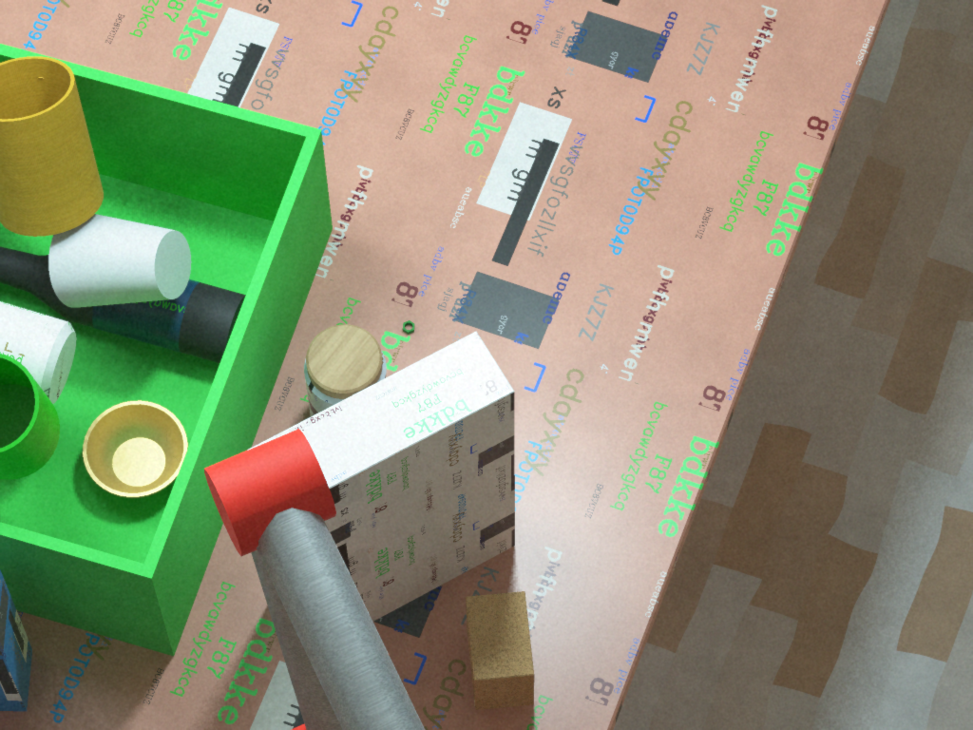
does the surface at (x=154, y=97) exceed 500 centimetres in distance from the camera
No
How far is the bowl @ (x=135, y=449) from me, looking through this camera? A rough figure will do. Answer in a sentence.
The distance between the lens and the bowl @ (x=135, y=449) is 260 centimetres.
What's the distance to the cup @ (x=118, y=263) from the camera position? A rough figure will do. Answer in a sentence.
Seen from the camera, the cup @ (x=118, y=263) lies at a depth of 251 centimetres.
Guess how far the box @ (x=500, y=650) is from the lens. A rough figure will do. Answer in a sentence.
The depth of the box @ (x=500, y=650) is 245 centimetres.
camera to the surface at (x=816, y=124) distance pls
A rough figure will do. Answer in a sentence.
The depth of the surface at (x=816, y=124) is 273 centimetres.
Estimate the camera's range to the surface at (x=99, y=359). A rough figure will do. Answer in a sentence.
The surface at (x=99, y=359) has a depth from the camera of 263 centimetres.
